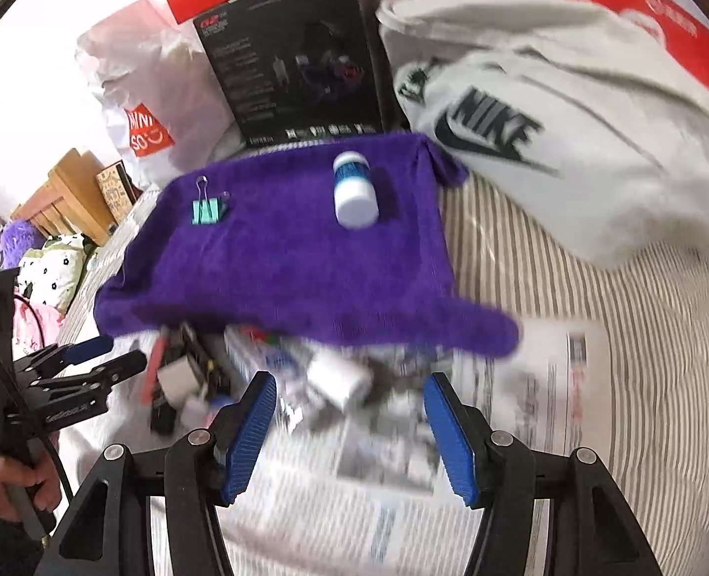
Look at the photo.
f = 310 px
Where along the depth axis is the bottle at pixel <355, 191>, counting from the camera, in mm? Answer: 241 millimeters
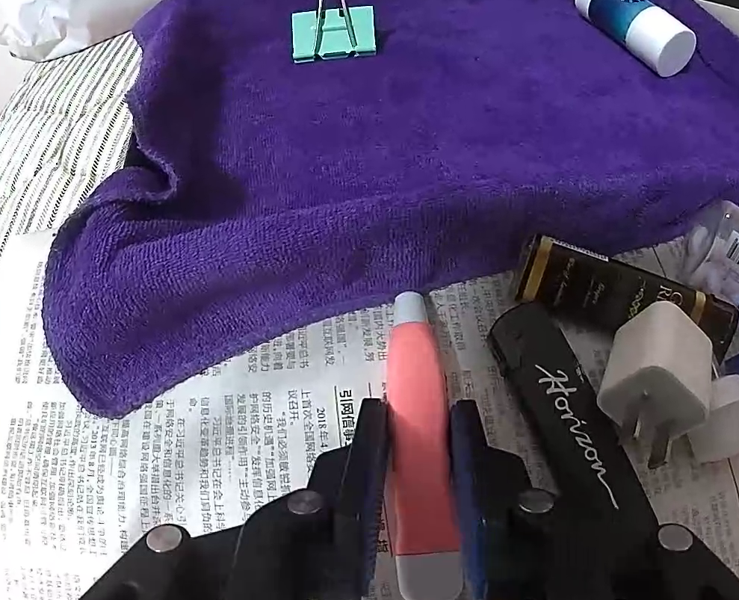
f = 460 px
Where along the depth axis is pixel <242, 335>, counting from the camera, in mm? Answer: 133 millimeters
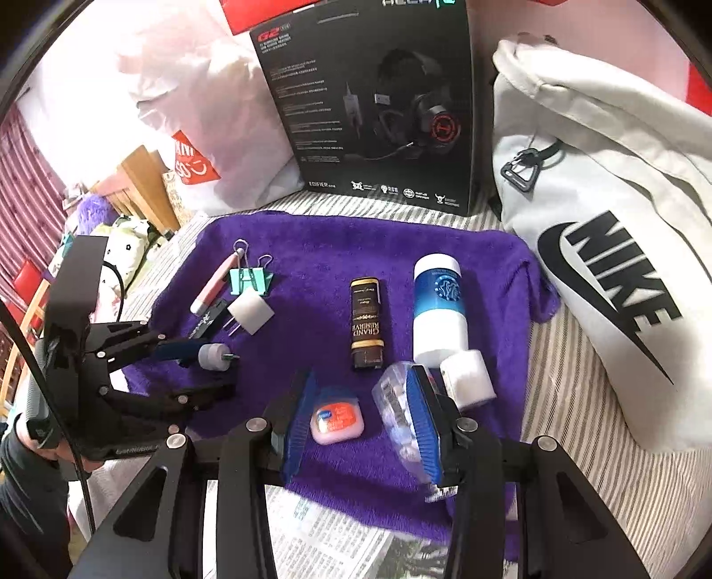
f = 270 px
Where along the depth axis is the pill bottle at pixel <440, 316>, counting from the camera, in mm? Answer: 163 millimeters
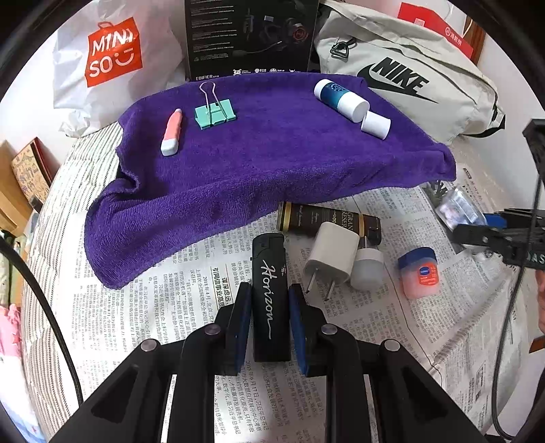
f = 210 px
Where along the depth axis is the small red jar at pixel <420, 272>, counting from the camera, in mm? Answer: 116 millimeters
